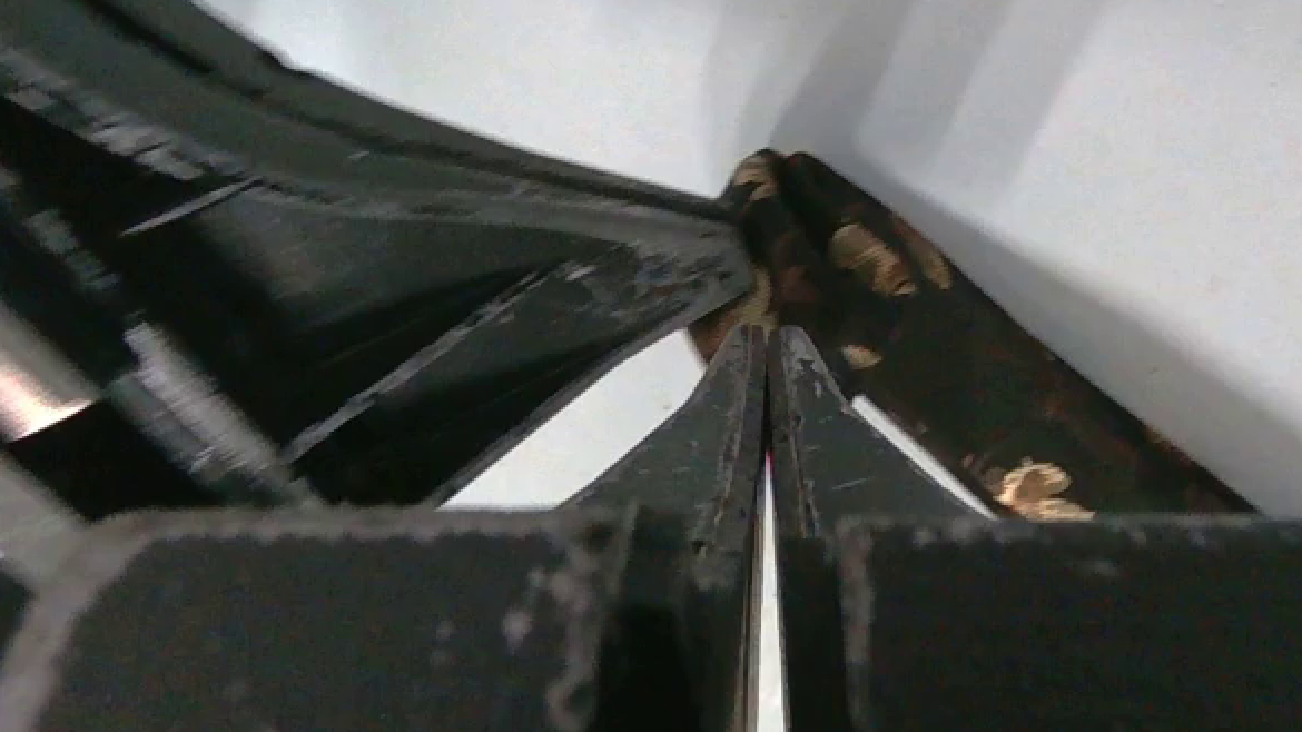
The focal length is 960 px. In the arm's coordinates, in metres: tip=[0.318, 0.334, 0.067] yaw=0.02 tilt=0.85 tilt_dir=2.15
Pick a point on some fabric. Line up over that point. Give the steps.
Fabric: at (1040, 441)
Spot straight below the gripper: (898, 276)
Gap right in the picture: about 0.030 m
Gap up in the picture: about -0.028 m
Picture right, in the arm's axes = (cos(yaw), sin(yaw)) = (cos(0.02), sin(0.02)) = (1.000, 0.020)
Picture up, in the arm's axes = (-sin(yaw), cos(yaw)) = (-0.020, 1.000)
Move = gap right * picture right + gap up * picture up = 0.030 * (1.000, 0.020) + (-0.028) * (-0.020, 1.000) = (0.031, -0.027) m
Goal = tip + move = (0.318, 0.334) + (0.031, -0.027) = (0.349, 0.307) m
Distance to move = sqrt(0.031^2 + (-0.027)^2) = 0.041 m
Lined up to begin with (within 0.02 m)? 0.041 >= 0.02, so no
